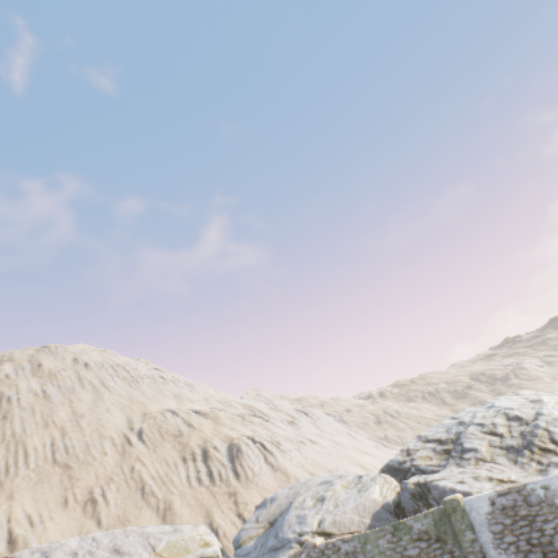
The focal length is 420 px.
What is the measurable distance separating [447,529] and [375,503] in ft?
17.6

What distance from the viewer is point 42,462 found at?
158 ft

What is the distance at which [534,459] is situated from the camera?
1866 cm

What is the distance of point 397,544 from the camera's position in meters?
14.8

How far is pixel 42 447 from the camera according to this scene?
51022mm

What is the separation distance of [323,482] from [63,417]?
48.4 m

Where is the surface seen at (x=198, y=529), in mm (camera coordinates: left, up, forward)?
(4863, -15347, 23884)

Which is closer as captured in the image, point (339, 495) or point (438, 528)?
point (438, 528)

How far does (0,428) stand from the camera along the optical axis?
54610mm

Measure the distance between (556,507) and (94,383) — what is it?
7190 centimetres

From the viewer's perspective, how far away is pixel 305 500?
21.2 meters

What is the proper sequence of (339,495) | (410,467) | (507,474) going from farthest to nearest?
1. (410,467)
2. (339,495)
3. (507,474)

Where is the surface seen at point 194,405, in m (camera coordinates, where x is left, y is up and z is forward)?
(14.53, -22.67, 71.50)

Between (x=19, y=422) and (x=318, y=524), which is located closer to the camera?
(x=318, y=524)

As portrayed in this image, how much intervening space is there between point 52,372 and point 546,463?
74.6 metres

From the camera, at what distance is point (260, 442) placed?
50516mm

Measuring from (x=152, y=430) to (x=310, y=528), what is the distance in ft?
142

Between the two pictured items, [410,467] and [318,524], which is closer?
[318,524]

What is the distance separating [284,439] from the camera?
55038 millimetres

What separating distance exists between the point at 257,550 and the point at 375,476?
714cm

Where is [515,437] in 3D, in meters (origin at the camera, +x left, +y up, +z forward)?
(-12.63, -8.61, 20.95)

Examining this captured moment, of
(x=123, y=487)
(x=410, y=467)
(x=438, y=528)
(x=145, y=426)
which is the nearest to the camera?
(x=438, y=528)

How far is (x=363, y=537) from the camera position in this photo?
51.0 ft
